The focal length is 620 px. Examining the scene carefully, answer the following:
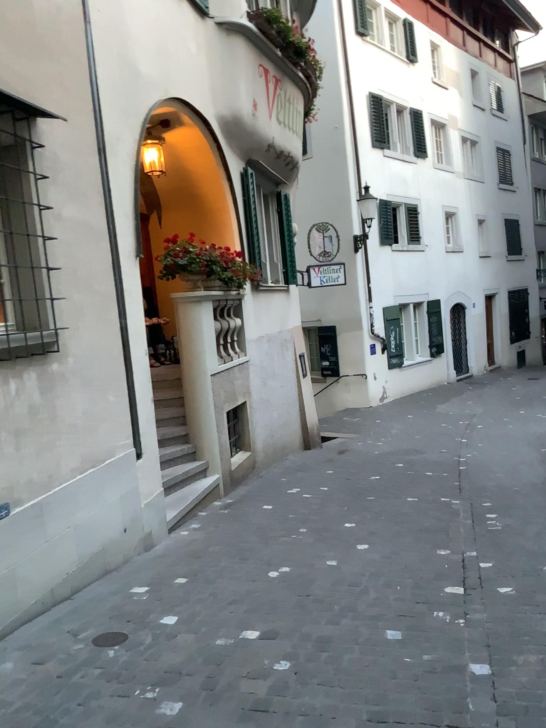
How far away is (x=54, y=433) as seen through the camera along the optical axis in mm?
3843

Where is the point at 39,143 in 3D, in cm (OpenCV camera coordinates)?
(-148, -139, 389)

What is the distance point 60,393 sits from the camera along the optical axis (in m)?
3.92

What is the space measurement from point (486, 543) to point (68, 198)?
154 inches

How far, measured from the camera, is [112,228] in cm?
478

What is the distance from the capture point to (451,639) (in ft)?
10.3

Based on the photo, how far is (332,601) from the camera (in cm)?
365

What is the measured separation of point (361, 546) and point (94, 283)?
9.19 feet

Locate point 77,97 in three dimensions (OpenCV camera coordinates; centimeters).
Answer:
(-136, -185, 427)

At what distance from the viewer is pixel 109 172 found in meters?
4.72

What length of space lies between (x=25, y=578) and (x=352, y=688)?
191 centimetres

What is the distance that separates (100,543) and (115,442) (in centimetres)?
73

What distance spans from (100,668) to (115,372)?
2.29 m

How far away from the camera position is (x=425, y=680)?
2.75 metres

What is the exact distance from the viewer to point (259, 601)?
12.1 feet

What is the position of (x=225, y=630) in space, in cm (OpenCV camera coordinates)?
(-25, 141, 329)

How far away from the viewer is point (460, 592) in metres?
3.74

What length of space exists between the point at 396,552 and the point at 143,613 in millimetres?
1940
